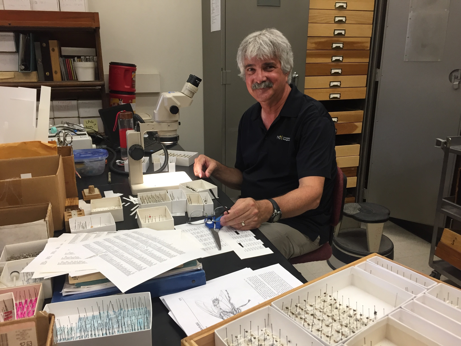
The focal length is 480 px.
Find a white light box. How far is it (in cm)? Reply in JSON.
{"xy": [392, 277], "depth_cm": 102.7}
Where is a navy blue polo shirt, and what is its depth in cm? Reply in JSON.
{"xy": [289, 157], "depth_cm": 166.6}
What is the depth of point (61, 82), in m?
2.399
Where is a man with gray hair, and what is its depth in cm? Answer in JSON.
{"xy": [278, 152], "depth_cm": 169.3}
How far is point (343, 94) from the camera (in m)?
2.705
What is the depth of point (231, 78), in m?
2.521
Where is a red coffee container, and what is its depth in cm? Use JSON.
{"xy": [122, 77], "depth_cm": 256.3}
